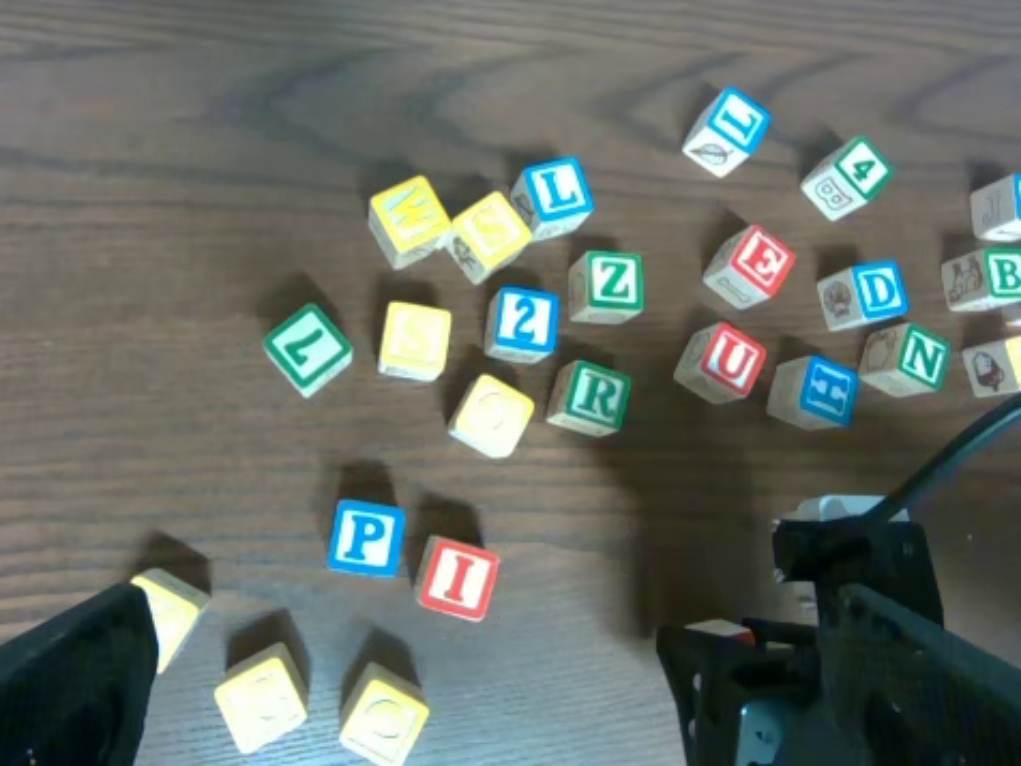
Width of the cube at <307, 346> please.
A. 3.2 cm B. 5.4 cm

A. 3.2 cm

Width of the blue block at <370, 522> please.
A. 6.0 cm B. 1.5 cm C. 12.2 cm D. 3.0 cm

D. 3.0 cm

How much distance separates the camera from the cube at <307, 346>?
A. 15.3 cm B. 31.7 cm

B. 31.7 cm

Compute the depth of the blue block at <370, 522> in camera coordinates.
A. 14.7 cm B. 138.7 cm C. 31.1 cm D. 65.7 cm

C. 31.1 cm

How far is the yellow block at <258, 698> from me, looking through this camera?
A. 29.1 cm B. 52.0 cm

A. 29.1 cm

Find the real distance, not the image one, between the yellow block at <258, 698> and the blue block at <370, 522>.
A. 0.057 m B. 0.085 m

B. 0.085 m

